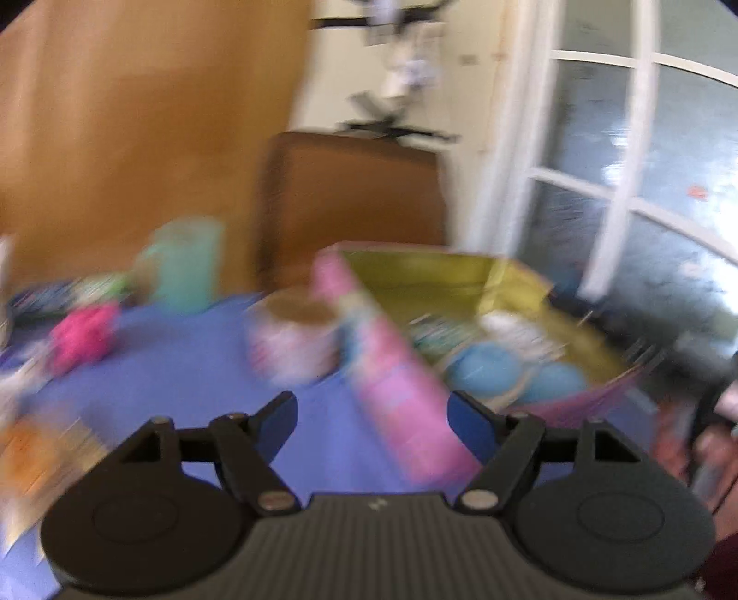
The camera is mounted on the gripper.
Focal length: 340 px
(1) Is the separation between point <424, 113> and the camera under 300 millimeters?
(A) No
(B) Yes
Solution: A
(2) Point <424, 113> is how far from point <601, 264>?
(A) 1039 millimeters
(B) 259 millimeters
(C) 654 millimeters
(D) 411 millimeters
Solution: D
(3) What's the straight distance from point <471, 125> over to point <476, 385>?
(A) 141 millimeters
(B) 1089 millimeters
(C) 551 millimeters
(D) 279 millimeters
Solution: C
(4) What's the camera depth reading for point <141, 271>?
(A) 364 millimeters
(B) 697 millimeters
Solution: A
